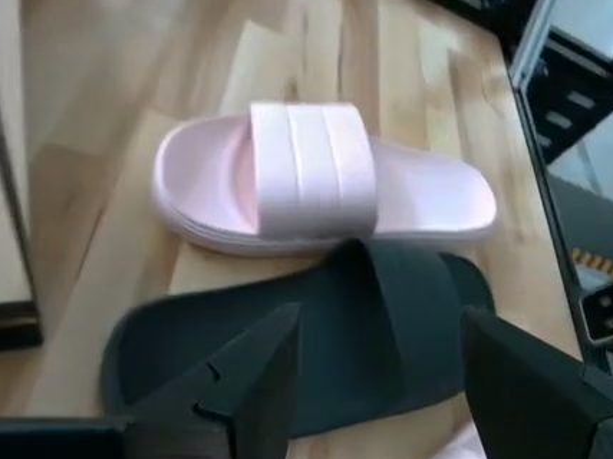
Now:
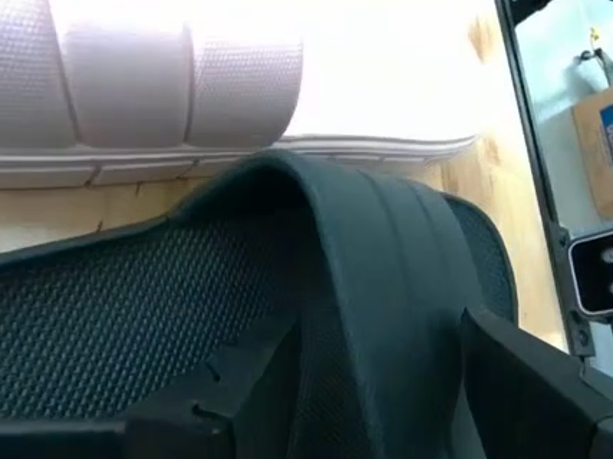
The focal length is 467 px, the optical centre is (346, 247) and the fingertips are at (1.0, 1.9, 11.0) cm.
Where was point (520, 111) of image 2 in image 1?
[546, 212]
